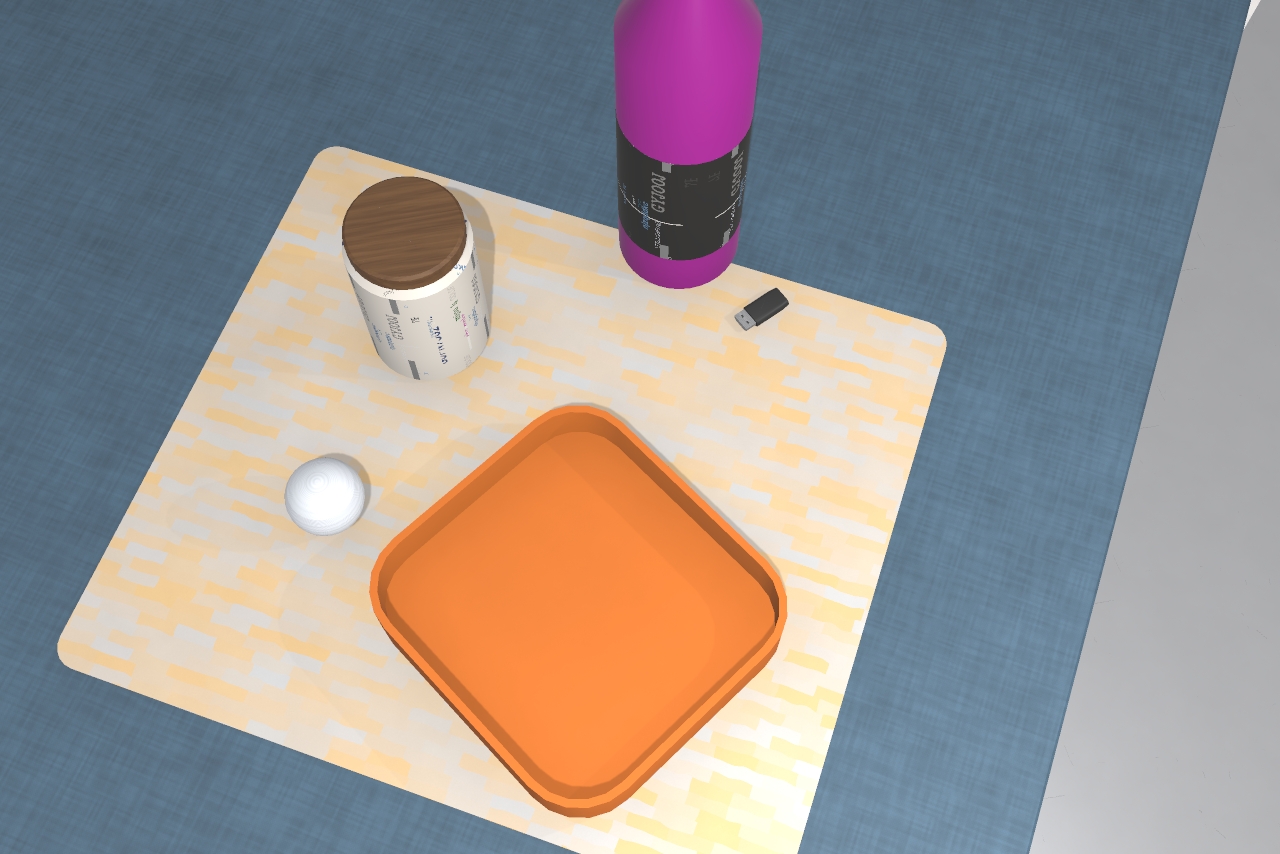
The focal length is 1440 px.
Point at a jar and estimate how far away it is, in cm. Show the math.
Pixel: (416, 277)
Endpoints: (355, 293), (478, 262)
Span in the image = √((478 − 355)² + (293 − 262)²) = 127 px
Physical span ≈ 8.0 cm
Distance from the camera = focal length × physical span ÷ span in the image = 1440 × 8.0 ÷ 127 = 90.7 cm
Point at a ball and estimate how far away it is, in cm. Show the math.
Pixel: (324, 496)
Endpoints: (285, 496), (364, 496)
Span in the image = 364 − 285 = 79 px
Physical span ≈ 5.0 cm
Distance from the camera = focal length × physical span ÷ span in the image = 1440 × 5.0 ÷ 79 = 91.1 cm
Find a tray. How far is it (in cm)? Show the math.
Pixel: (579, 608)
Endpoints: (462, 481), (698, 730)
Span in the image = √((698 − 462)² + (730 − 481)²) = 343 px
Physical span ≈ 22.3 cm
Distance from the camera = focal length × physical span ÷ span in the image = 1440 × 22.3 ÷ 343 = 93.6 cm
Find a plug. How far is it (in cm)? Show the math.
Pixel: (761, 309)
Endpoints: (739, 324), (783, 295)
Span in the image = √((783 − 739)² + (324 − 295)²) = 53 px
Physical span ≈ 3.9 cm
Distance from the camera = focal length × physical span ÷ span in the image = 1440 × 3.9 ÷ 53 = 106.0 cm
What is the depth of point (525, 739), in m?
0.906
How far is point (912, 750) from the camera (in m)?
0.908
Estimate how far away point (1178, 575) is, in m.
1.883
